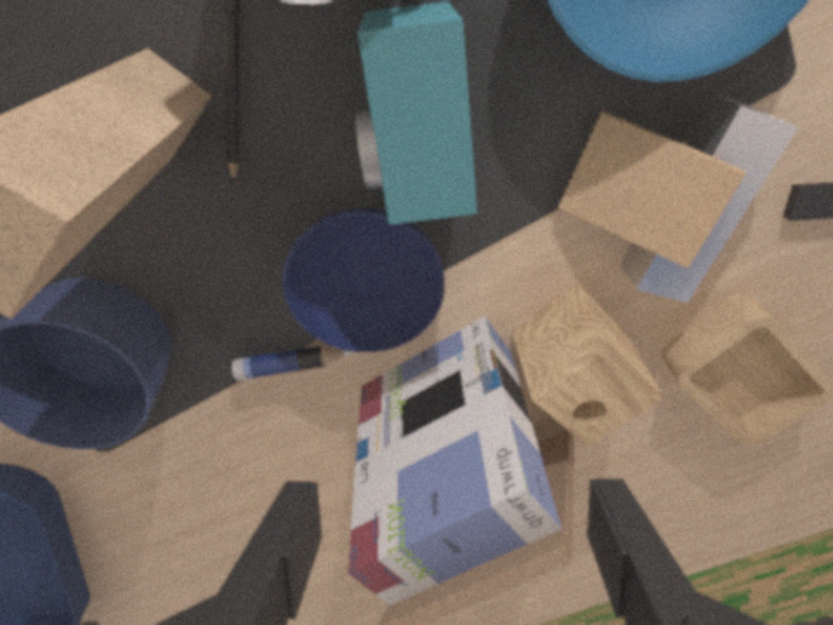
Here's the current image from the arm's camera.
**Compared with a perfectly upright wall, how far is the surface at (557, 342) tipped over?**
Around 0°

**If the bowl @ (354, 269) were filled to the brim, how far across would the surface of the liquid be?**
Around 101 millimetres

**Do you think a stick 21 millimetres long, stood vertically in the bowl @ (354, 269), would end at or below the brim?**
Yes

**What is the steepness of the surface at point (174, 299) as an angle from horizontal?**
Around 0°

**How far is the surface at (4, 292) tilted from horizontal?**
Around 0°

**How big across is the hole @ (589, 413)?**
Around 24 millimetres

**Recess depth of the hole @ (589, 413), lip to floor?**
Around 20 millimetres

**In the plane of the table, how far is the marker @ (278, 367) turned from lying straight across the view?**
Around 10°

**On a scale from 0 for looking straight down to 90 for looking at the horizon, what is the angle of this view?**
Around 33°

